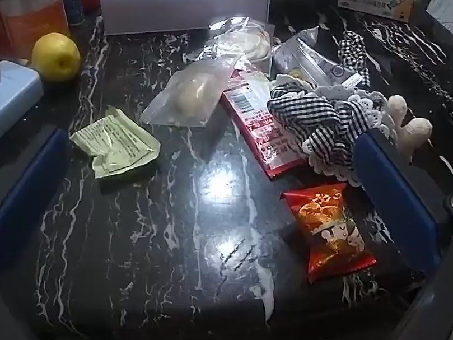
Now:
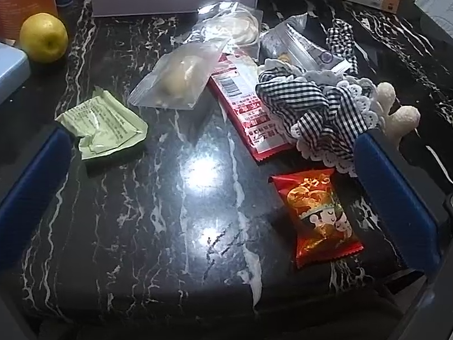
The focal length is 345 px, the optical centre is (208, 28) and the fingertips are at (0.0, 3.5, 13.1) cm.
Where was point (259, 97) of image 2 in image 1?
[271, 113]
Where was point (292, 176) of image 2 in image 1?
[303, 192]
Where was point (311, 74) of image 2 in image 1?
[322, 89]
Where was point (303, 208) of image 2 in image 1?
[315, 224]
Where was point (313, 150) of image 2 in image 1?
[326, 165]
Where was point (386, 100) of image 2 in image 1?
[397, 112]
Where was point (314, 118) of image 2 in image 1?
[326, 133]
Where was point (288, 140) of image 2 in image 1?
[300, 156]
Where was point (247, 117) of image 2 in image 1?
[259, 133]
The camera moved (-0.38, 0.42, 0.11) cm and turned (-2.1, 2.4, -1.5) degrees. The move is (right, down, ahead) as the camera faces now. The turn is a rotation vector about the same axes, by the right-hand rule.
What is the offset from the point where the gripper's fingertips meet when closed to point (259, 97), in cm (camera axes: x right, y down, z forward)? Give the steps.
In image 1: (271, 113)
Lens distortion: small
Without the rotation = (271, 113) rotated by (2.1, -2.4, 1.5) degrees = (254, 101)
Parallax in x = 254 - 259 = -5 px, too small to triangulate
Estimated depth ≈ 27.6 cm
Right of the camera = (x - centre x) * depth / focal length = (259 - 208) * 27.6 / 345 = 4.1 cm
Down from the camera = (y - centre y) * depth / focal length = (97 - 28) * 27.6 / 345 = 5.5 cm
Offset = (right, down, depth) - fingertips = (4.1, 5.5, 27.6) - (0.0, 3.5, 13.1) = (4.1, 2.0, 14.5) cm
Between the fingers? no
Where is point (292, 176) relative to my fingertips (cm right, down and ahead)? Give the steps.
In image 1: (303, 192)
Lens distortion: too large to triangulate
Estimated depth ≈ 20.5 cm
Right of the camera ≈ 5.4 cm
Down from the camera ≈ 9.6 cm
Offset = (right, down, depth) - fingertips = (5.4, 9.6, 20.5) - (0.0, 3.5, 13.1) = (5.4, 6.1, 7.4) cm
Between the fingers? no
